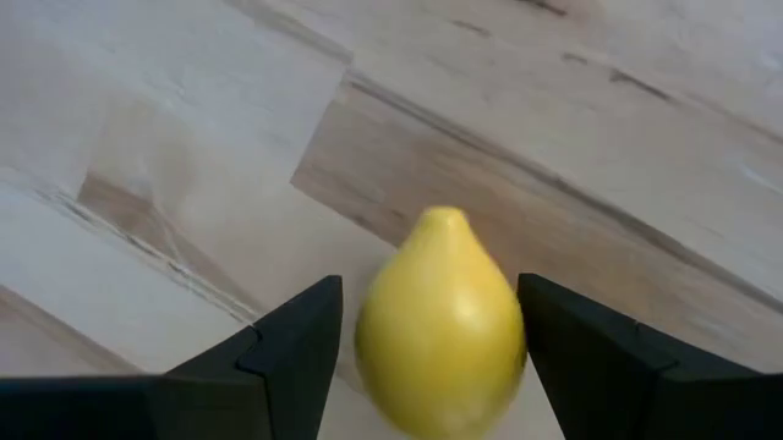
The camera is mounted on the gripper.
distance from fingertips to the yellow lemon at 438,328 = 1.8 centimetres
